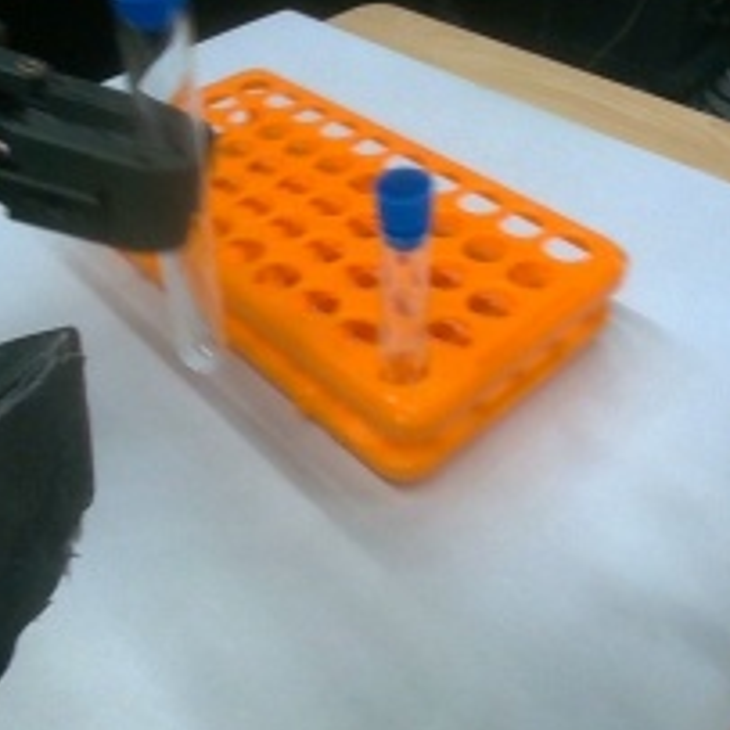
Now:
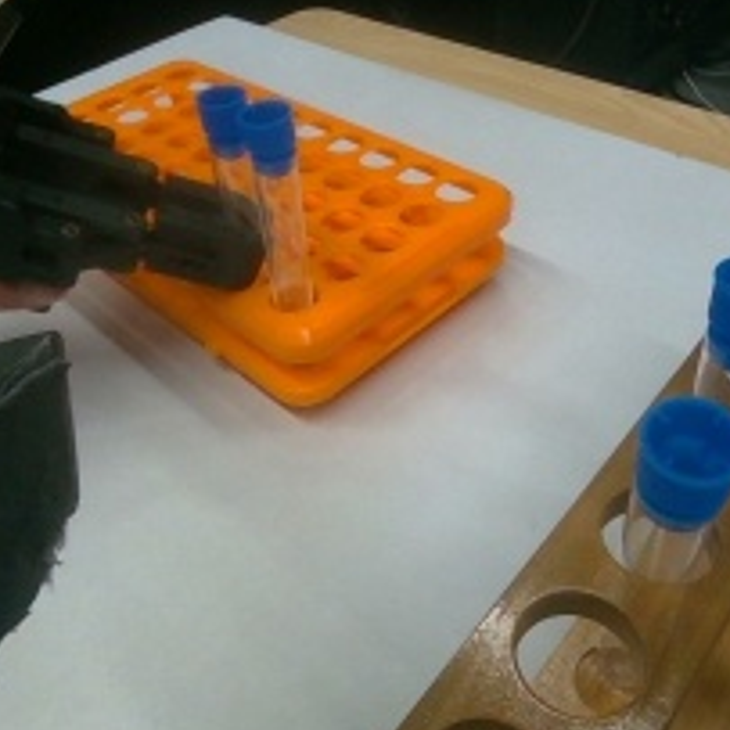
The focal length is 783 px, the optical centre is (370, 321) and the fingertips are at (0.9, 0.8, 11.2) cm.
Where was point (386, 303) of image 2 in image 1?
[500, 375]
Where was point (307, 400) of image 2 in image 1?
[407, 474]
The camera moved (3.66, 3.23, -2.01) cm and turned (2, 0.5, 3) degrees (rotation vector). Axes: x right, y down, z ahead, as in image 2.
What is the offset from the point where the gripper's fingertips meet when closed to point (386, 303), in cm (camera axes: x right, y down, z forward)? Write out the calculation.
Same point in image 1: (500, 375)
Lens distortion: small
Without the rotation = (500, 375) rotated by (-2, -0.5, -3) degrees = (497, 396)
Disparity in x = 497 - 386 = 111 px
Pixels from centre = 497 - 370 = 127 px
Depth = (focal length × move right - pixels from centre × move ahead) / disparity = (783 × 3.66 - 127 × (-2.01)) / 111 = (2865.78 - (-255.27)) / 111 = 3121.05 / 111 = 28.1 cm
Right of the camera = (x - centre x) × depth / focal length = (386 - 370) × 28.1 / 783 = 0.6 cm
Down from the camera = (y - centre y) × depth / focal length = (303 - 321) × 28.1 / 783 = -0.6 cm
From the fingertips = (right, down, depth) - fingertips = (0.6, -0.6, 28.1) - (0.9, 0.8, 11.2) = (-0.3, -1.4, 16.9) cm
Between the fingers? no
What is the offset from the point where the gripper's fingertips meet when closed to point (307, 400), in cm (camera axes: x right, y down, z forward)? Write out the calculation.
Same point in image 1: (407, 474)
Lens distortion: small
Without the rotation = (407, 474) rotated by (-2, -0.5, -3) degrees = (409, 501)
Disparity in x = 409 - 307 = 102 px
Pixels from centre = 409 - 370 = 39 px
Depth = (focal length × move right - pixels from centre × move ahead) / disparity = (783 × 3.66 - 39 × (-2.01)) / 102 = (2865.78 - (-78.39)) / 102 = 2944.17 / 102 = 28.9 cm
Right of the camera = (x - centre x) × depth / focal length = (307 - 370) × 28.9 / 783 = -2.3 cm
Down from the camera = (y - centre y) × depth / focal length = (400 - 321) × 28.9 / 783 = 2.9 cm
From the fingertips = (right, down, depth) - fingertips = (-2.3, 2.9, 28.9) - (0.9, 0.8, 11.2) = (-3.2, 2.1, 17.7) cm
Between the fingers? no
